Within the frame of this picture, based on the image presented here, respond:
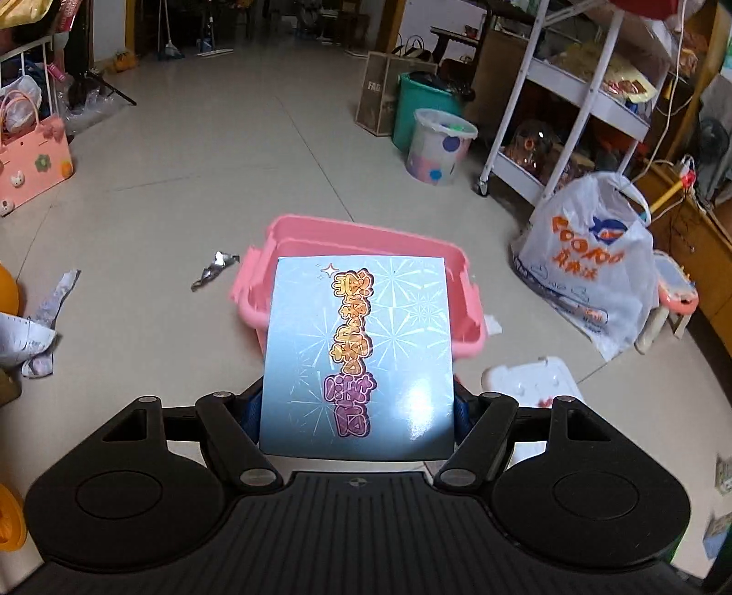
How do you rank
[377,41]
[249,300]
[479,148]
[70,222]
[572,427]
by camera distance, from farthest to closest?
[377,41]
[479,148]
[70,222]
[249,300]
[572,427]

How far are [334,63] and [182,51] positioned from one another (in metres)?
1.439

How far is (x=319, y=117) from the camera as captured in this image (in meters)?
1.170

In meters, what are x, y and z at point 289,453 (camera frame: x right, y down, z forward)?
(-0.026, 0.054, 0.108)

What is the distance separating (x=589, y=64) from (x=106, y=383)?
48.03 inches

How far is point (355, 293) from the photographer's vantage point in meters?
0.129

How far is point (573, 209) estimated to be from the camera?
58.4 centimetres

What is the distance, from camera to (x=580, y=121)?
1.925 feet

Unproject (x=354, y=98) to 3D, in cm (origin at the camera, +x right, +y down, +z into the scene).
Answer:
(-5.3, -95.8, 144.2)

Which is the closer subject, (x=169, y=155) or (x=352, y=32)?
(x=169, y=155)

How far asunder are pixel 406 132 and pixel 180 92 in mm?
1151

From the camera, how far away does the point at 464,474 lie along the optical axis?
0.062m

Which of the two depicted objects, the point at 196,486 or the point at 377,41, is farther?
the point at 377,41

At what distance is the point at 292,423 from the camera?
0.112 m

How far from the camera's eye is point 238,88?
1347 millimetres

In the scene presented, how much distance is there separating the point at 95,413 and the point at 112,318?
171mm

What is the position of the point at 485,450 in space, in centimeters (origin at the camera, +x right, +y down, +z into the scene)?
(2.8, 3.5, 7.0)

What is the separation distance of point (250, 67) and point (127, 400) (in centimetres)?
212.2

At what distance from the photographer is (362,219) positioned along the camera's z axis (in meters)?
0.748

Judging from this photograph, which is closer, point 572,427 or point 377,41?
point 572,427

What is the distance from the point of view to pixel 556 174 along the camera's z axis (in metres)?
0.693

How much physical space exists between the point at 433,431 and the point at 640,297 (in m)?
0.739

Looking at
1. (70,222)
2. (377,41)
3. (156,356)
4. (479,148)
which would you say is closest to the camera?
(156,356)
